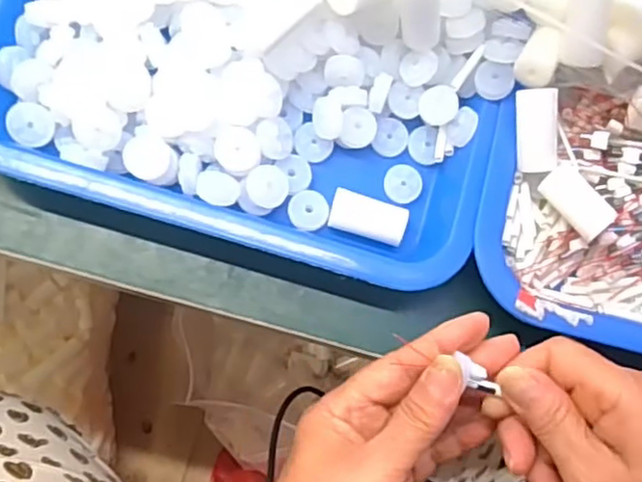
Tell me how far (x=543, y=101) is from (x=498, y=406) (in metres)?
0.156

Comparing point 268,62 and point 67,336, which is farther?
point 67,336

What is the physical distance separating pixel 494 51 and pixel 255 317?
0.188 metres

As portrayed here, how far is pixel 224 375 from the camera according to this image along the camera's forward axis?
0.833 meters

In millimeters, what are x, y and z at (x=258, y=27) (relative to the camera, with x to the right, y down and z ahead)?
(-30, -107, 355)

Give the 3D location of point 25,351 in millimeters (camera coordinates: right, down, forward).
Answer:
(-369, 143, 861)

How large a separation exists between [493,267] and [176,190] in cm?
16.6

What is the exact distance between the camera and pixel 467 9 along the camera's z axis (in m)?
0.357

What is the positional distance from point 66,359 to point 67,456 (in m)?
0.334

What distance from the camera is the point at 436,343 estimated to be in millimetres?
281

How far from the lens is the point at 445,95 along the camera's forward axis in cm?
35.9

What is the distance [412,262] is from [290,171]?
8.2 cm

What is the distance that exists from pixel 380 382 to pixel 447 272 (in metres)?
0.079

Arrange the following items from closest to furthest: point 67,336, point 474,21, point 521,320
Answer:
point 521,320 → point 474,21 → point 67,336

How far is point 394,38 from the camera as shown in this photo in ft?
1.179

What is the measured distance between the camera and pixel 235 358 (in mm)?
827

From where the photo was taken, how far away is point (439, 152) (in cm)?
36.3

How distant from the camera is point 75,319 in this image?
883 mm

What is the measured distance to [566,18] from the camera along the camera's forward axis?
1.053 feet

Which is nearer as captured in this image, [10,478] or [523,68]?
[523,68]

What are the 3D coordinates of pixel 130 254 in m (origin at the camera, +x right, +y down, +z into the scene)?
(-0.096, 0.008, 0.351)

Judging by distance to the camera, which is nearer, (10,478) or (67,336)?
(10,478)

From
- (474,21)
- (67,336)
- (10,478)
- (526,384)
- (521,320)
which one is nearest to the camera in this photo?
(526,384)
